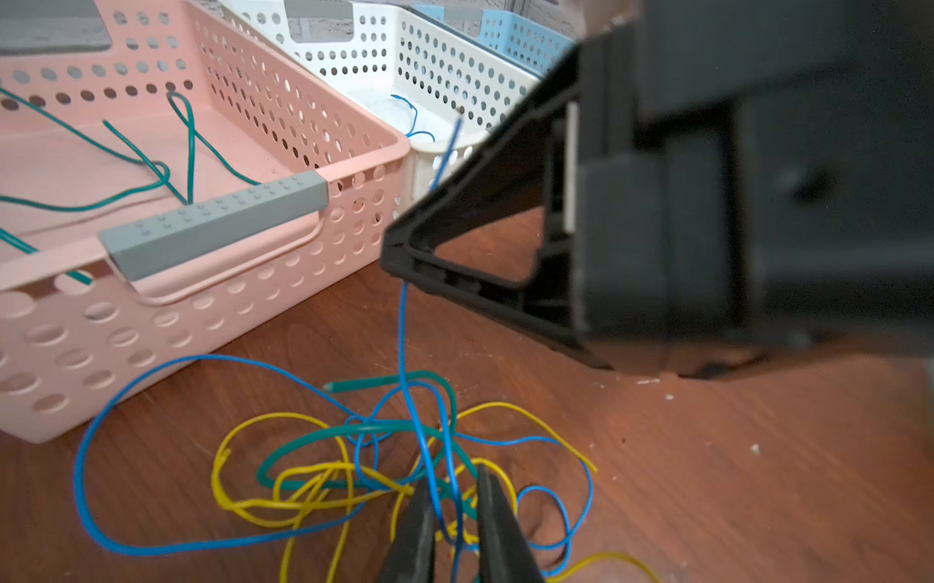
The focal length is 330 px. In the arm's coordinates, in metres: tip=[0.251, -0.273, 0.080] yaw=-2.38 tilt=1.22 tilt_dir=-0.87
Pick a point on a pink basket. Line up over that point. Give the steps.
Pink basket: at (82, 336)
Where the gripper would land: (431, 533)
Offset right in the picture ≈ -0.138 m
Offset up in the picture ≈ 0.044 m
Picture right, in the arm's axes = (cos(yaw), sin(yaw)) = (cos(-2.38), sin(-2.38)) = (-0.724, -0.690)
Picture up, in the arm's axes = (-sin(yaw), cos(yaw)) = (0.690, -0.724)
Move = offset right · picture right + offset up · picture up = -0.138 · (-0.724, -0.690) + 0.044 · (0.690, -0.724) = (0.130, 0.063) m
Target = tip + move = (0.251, -0.273) + (0.130, 0.063) = (0.381, -0.210) m
Length of the move = √(0.130² + 0.063²) = 0.144 m
Lined up to begin with (within 0.02 m)? 0.144 ≥ 0.02, so no
